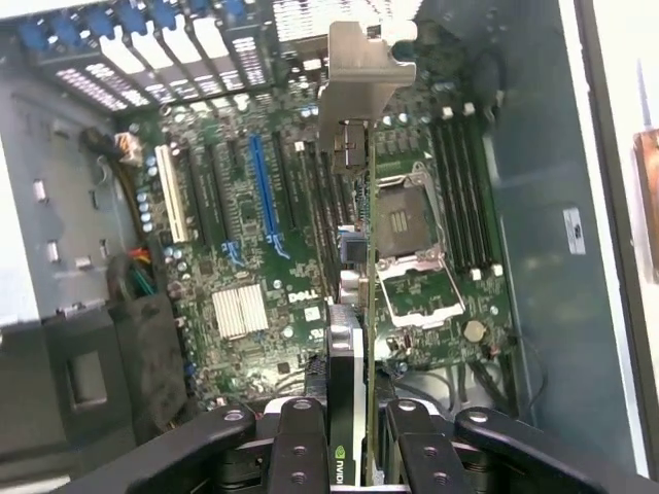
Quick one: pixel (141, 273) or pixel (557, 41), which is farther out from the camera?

Pixel (141, 273).

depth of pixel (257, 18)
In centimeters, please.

26.4 cm.

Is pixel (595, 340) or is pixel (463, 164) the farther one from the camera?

Pixel (463, 164).

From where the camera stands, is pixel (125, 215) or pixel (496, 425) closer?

Pixel (496, 425).

